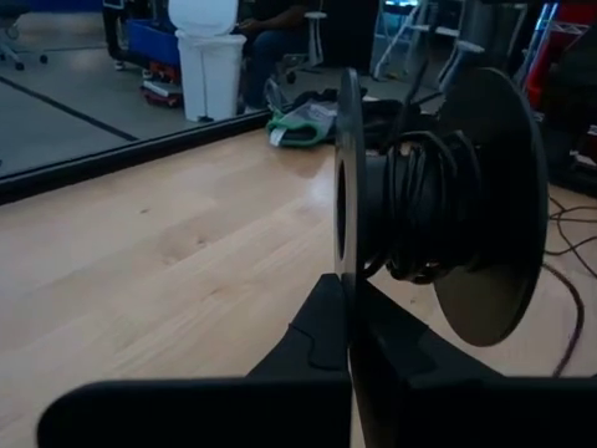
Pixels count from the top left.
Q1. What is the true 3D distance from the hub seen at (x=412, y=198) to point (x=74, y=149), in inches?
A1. Approx. 104.6 inches

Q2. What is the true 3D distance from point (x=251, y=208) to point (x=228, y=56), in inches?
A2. Approx. 99.0 inches

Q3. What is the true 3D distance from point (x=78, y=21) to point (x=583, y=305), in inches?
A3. Approx. 223.1 inches

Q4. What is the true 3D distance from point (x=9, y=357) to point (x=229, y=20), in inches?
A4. Approx. 104.9 inches

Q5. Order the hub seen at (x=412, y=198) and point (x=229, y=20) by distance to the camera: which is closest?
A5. The hub seen at (x=412, y=198)

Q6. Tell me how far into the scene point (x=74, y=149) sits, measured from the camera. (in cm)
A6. Approx. 236.6 centimeters

